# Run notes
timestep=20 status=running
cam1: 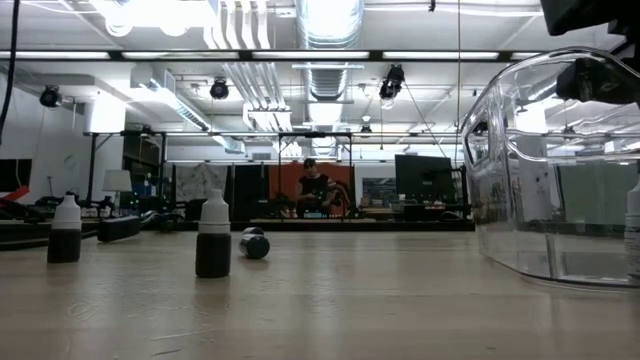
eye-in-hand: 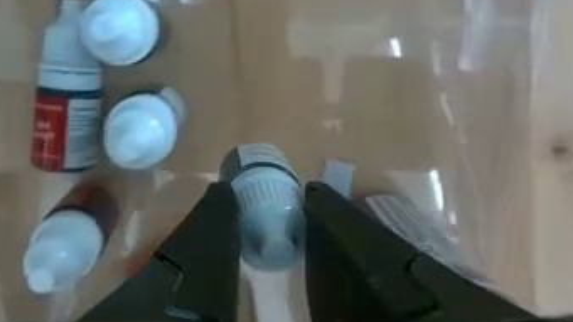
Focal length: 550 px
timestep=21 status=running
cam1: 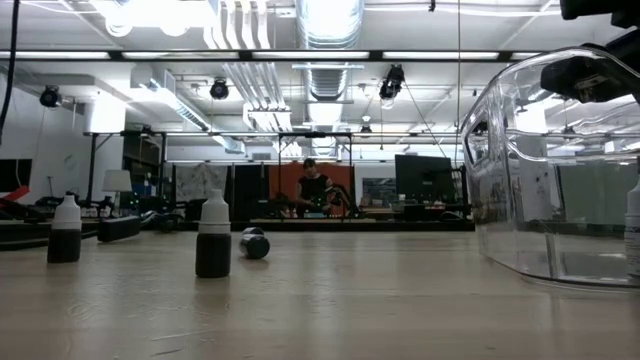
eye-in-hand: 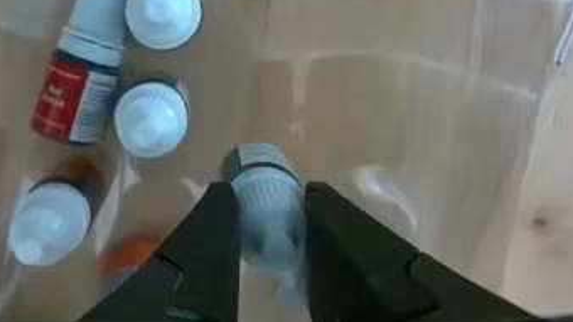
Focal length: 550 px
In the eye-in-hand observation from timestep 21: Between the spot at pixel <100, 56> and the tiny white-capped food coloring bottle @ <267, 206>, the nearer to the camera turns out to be the tiny white-capped food coloring bottle @ <267, 206>.
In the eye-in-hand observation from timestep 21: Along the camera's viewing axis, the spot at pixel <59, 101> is 4.9 inches out.
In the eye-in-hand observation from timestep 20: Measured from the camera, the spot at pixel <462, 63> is 6.8 inches away.
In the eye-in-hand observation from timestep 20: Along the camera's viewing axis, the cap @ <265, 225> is 3.9 inches out.
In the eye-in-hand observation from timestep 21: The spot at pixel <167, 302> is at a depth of 2.5 inches.
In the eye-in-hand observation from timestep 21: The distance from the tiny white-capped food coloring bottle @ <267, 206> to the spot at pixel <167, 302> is 1.6 inches.
